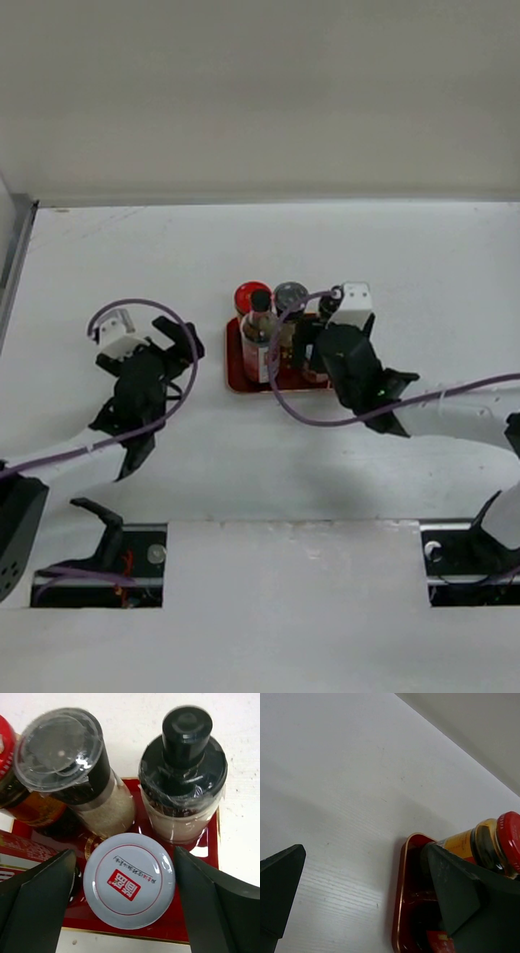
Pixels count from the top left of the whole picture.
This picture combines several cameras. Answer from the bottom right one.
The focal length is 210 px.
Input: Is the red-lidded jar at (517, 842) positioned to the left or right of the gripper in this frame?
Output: right
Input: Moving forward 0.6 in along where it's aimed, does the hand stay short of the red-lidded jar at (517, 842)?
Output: Yep.
